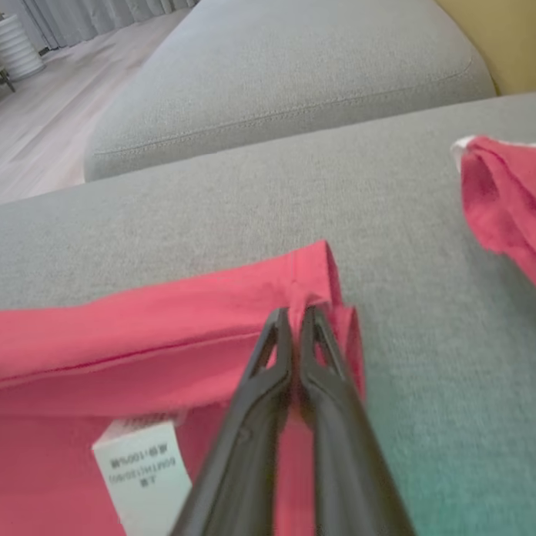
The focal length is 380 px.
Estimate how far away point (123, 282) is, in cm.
21.2
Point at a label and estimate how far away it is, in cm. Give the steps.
Location: (135, 450)
Endpoints: (107, 488), (184, 466)
Span in the image = sqrt((184 - 107)**2 + (488 - 466)**2) = 80 px
Actual span ~ 2.5 cm
Depth = focal length * actual span / span in the image = 380 * 2.5 / 80 = 11.9 cm
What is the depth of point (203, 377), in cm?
12.3
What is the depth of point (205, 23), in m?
0.697
